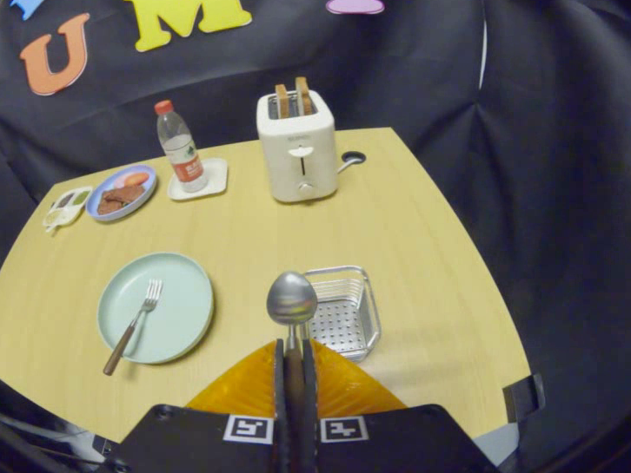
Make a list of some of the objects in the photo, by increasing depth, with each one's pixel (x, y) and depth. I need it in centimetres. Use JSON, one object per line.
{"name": "metal wire basket", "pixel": [345, 320], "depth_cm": 32.1}
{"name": "light green plate", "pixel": [182, 316], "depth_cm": 35.6}
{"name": "white toaster", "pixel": [295, 130], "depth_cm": 40.2}
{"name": "plastic bottle", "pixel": [175, 136], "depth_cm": 47.1}
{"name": "brown meat piece", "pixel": [111, 200], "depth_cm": 56.0}

